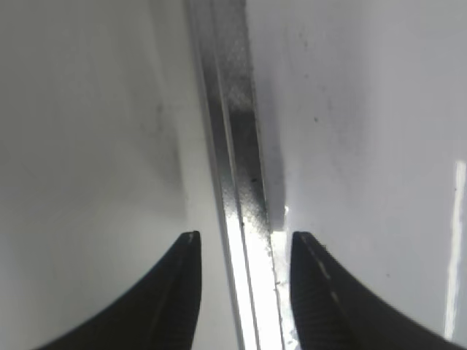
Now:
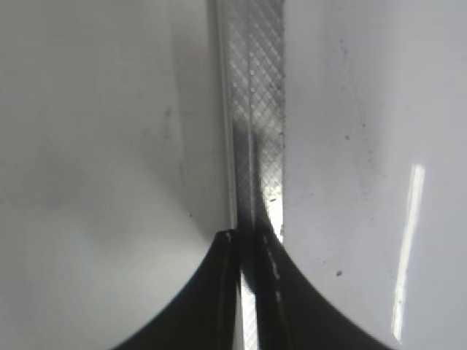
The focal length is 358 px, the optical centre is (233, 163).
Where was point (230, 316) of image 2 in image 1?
on the gripper
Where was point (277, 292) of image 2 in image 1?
on the gripper
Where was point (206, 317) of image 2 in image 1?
on the gripper
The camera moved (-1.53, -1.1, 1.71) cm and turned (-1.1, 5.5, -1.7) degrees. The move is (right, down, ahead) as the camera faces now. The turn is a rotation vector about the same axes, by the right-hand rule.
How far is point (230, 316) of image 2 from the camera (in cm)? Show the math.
Same point in image 1: it moves with the camera, so can't triangulate
Depth by eye: about 7.2 cm
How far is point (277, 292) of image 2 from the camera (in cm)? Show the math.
Same point in image 1: it moves with the camera, so can't triangulate
Depth by eye: about 8.1 cm
